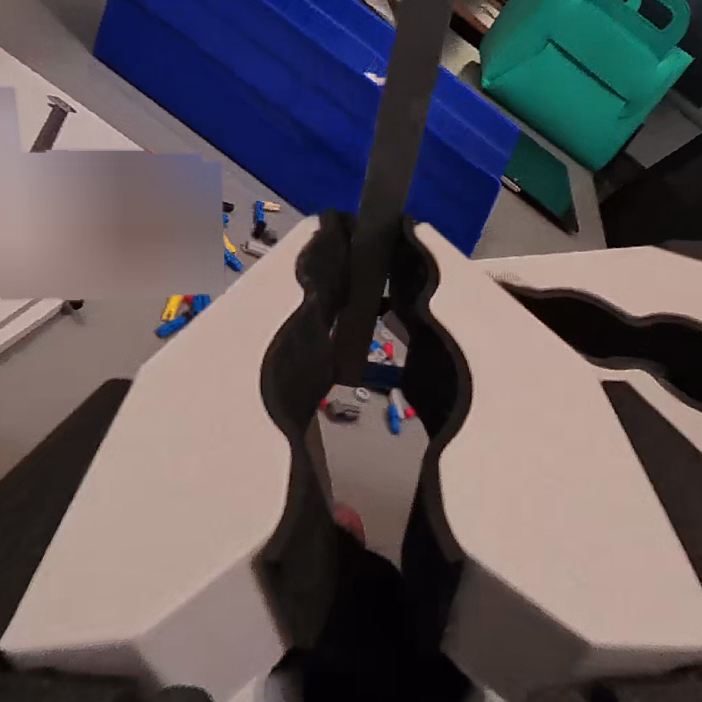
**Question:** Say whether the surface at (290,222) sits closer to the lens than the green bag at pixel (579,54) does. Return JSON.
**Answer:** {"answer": true}

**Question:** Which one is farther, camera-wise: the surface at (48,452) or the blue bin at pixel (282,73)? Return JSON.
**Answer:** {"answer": "blue bin at pixel (282,73)"}

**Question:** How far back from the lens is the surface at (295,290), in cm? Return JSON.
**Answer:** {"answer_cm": 11.1}

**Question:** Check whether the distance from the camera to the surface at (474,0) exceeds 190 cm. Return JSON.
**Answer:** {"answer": true}

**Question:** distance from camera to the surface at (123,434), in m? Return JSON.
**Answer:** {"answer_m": 0.089}

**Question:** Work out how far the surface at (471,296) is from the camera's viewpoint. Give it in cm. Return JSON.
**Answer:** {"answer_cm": 11.1}

